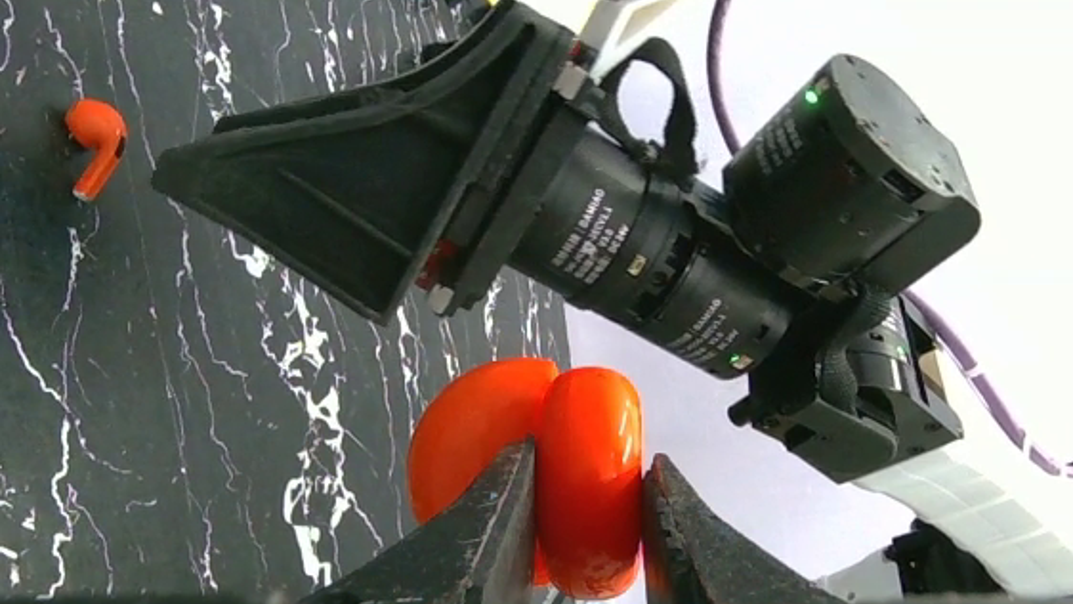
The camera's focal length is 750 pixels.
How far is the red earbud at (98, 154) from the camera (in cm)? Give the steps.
Actual size ≈ 2.8 cm
Edges: (93, 100), (102, 188)
Apparent size = sqrt((102 - 93)^2 + (188 - 100)^2) = 88 px
Depth = focal length * actual size / apparent size = 750 * 2.8 / 88 = 23.9 cm
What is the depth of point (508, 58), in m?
0.206
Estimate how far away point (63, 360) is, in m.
0.233
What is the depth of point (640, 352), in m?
0.872
